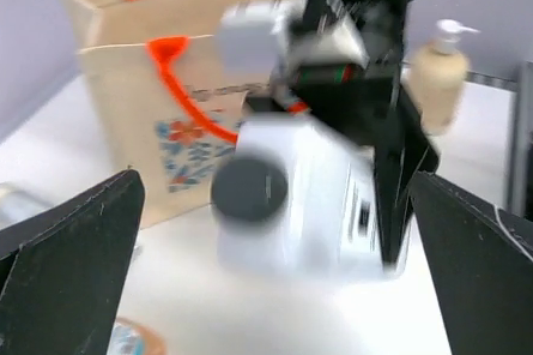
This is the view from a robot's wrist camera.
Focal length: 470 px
Please say distance from gripper finger tip until the orange handle at column 165, row 49. Use mm. Tell me briefly.
Straight-line range from the fingertips to the orange handle at column 165, row 49: 316 millimetres.
Distance of the printed label at column 128, row 346 from the gripper fingertips? Use mm. Tell me briefly.
The printed label at column 128, row 346 sits 369 millimetres from the gripper's fingertips.
